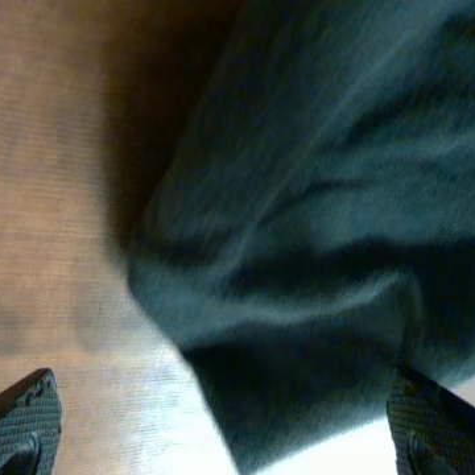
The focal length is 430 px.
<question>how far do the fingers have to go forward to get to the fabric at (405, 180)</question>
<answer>2.7 centimeters.</answer>
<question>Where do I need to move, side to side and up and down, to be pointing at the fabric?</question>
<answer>4.3 centimeters to the right and 4.0 centimeters up.</answer>
